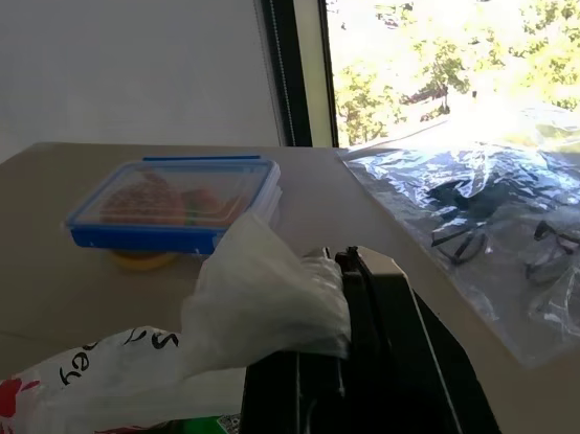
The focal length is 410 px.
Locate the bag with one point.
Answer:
(269,292)

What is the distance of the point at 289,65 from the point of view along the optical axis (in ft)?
2.454

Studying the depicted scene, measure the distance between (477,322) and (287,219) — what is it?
0.750ft

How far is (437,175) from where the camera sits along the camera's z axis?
48.4 cm

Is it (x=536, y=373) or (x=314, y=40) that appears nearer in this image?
(x=536, y=373)

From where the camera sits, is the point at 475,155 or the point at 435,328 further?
the point at 475,155

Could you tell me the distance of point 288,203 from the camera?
497 mm

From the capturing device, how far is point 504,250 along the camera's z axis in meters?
0.365

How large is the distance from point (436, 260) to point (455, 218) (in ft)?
0.183

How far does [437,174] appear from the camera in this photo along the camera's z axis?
1.595 feet

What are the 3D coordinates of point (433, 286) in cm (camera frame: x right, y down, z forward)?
(12.8, 6.1, 36.4)

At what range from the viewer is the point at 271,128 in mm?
810

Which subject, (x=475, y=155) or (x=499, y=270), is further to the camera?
(x=475, y=155)

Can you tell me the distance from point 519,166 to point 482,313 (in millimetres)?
206

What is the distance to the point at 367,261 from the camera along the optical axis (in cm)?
7.8

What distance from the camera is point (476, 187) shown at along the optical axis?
0.437 meters

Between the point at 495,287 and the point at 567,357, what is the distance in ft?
0.242

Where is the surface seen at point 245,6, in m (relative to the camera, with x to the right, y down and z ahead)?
(-0.076, -0.361, 0.716)
